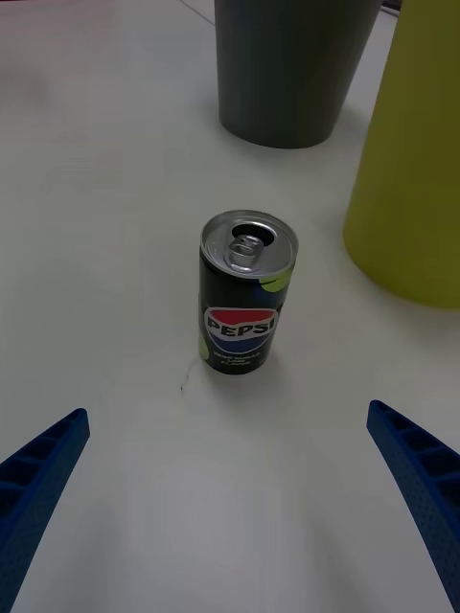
(1) Give me the width of the can, please.
(A) 1.1 inches (B) 1.9 inches (C) 5.8 inches (D) 3.3 inches
Solution: (B) 1.9 inches
(2) How far does the can lie from the point of view of this shot?
(A) 7.3 inches (B) 4.2 inches
Solution: (A) 7.3 inches
